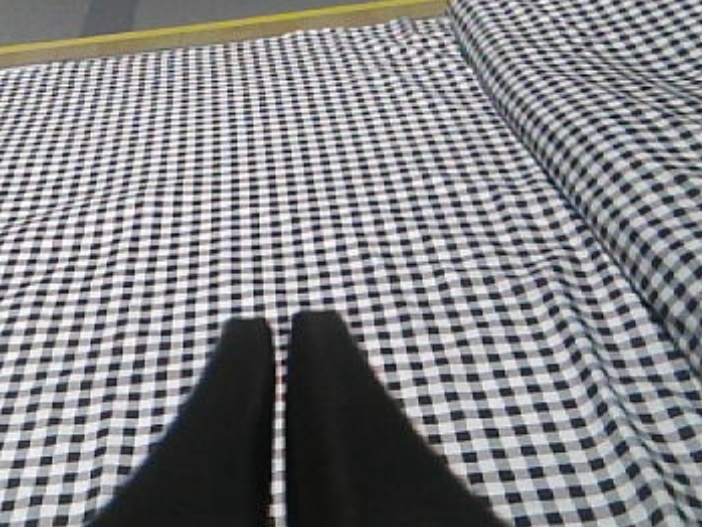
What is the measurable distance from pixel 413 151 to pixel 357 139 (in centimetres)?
7.4

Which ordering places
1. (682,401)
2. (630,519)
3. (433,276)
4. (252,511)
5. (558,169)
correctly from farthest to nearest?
(558,169), (433,276), (682,401), (630,519), (252,511)

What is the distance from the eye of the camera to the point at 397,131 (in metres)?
1.15

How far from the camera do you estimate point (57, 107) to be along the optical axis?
1.30 meters

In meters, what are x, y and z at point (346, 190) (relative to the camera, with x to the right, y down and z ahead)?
(-0.004, -0.076, 1.047)

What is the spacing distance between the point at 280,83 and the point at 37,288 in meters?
0.49

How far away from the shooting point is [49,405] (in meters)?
0.80

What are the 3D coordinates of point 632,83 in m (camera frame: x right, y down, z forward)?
(0.296, -0.190, 1.063)

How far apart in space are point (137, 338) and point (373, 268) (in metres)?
0.22

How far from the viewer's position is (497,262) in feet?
2.99

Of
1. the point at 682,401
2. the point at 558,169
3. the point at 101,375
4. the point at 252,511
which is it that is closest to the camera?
the point at 252,511

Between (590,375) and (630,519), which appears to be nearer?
(630,519)

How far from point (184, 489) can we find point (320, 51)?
133.3cm

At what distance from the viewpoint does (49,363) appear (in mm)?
842

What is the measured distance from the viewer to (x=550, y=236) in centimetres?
94.4

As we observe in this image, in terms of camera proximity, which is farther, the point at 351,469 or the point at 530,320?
the point at 530,320

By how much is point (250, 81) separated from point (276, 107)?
0.10 metres

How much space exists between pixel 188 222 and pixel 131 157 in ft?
0.60

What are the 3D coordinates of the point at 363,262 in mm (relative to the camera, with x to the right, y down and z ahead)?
(11, -1, 932)

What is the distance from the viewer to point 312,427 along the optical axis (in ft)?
0.31

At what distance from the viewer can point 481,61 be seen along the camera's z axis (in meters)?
1.24

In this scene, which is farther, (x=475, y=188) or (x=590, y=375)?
(x=475, y=188)

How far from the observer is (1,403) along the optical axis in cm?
80.5
